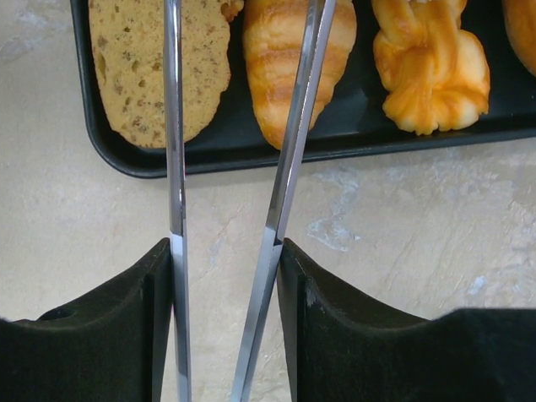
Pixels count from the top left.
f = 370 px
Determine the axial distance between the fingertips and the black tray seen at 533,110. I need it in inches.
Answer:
4.9 inches
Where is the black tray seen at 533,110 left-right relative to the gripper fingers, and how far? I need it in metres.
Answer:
right 0.208 metres
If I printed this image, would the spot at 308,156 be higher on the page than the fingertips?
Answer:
yes
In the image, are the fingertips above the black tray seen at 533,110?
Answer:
no
